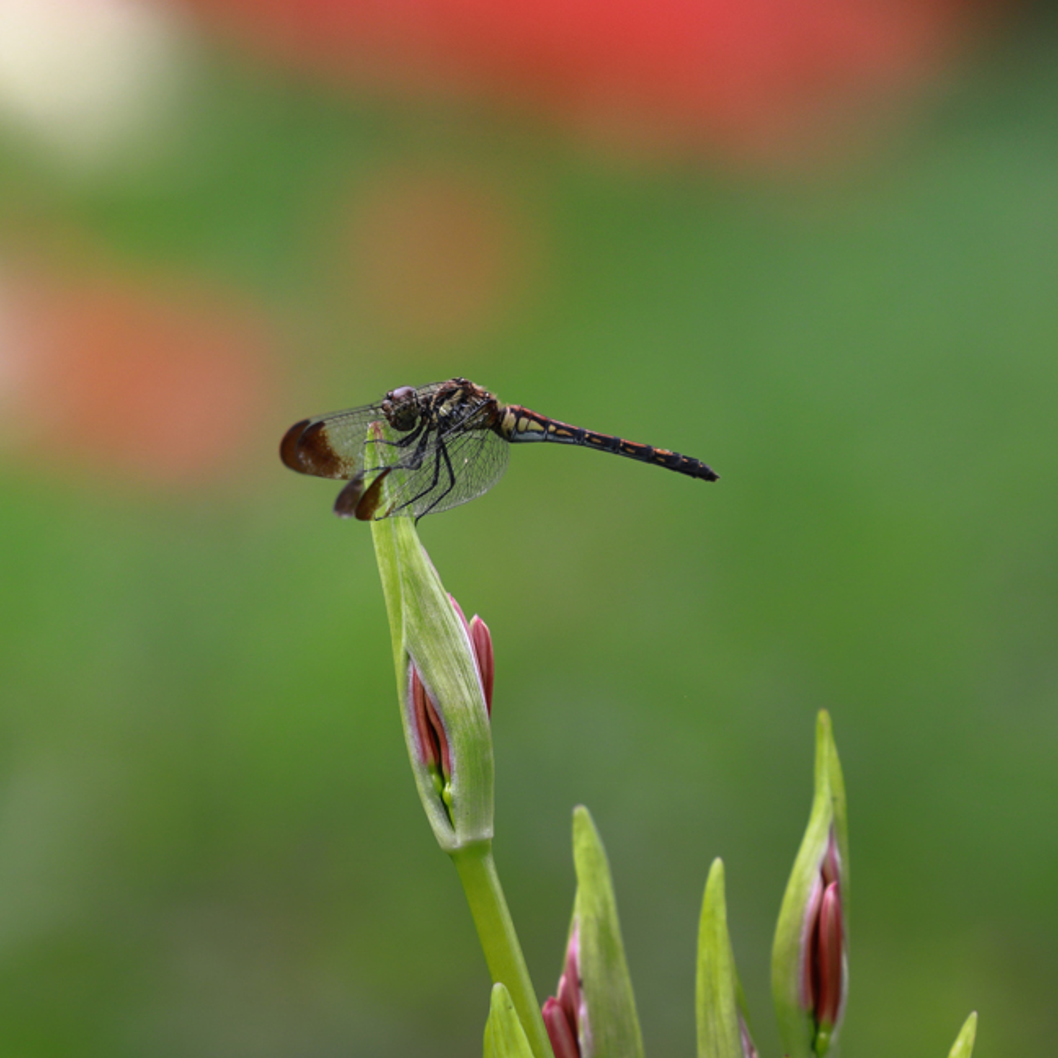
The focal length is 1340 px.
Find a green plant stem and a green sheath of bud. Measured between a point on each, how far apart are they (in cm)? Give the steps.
Green plant stem: at (503, 946), depth ~ 13.1 cm
Green sheath of bud: at (440, 676), depth ~ 13.6 cm
Gap across the image ~ 2.7 cm
Depth gap = 13.6 - 13.1 = 0.5 cm
Straight-line distance = sqrt(gap across the image**2 + depth gap**2) = sqrt(2.7**2 + 0.5**2) = 2.7 cm
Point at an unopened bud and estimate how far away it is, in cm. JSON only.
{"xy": [817, 929], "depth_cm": 15.3}
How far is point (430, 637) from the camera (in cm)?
13.7
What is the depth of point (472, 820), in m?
0.133
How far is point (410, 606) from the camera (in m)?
0.137
